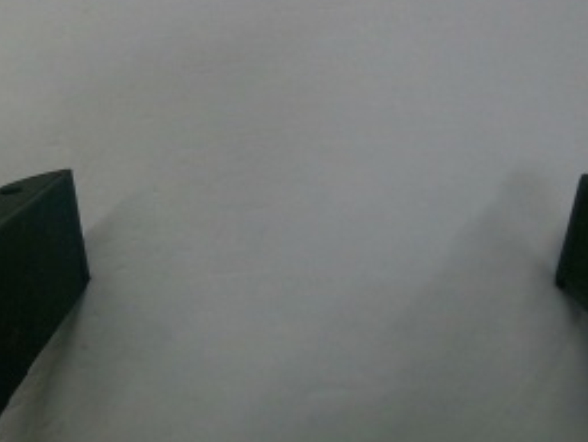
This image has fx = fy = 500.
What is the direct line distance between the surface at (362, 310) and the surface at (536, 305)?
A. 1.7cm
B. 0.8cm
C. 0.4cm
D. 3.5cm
D
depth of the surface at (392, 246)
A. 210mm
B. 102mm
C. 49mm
B
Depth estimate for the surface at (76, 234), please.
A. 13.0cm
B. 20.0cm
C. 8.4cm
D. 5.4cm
C
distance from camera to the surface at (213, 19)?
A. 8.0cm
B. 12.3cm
B
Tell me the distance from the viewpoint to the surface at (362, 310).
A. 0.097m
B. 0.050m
A
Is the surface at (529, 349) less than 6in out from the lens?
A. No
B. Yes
B
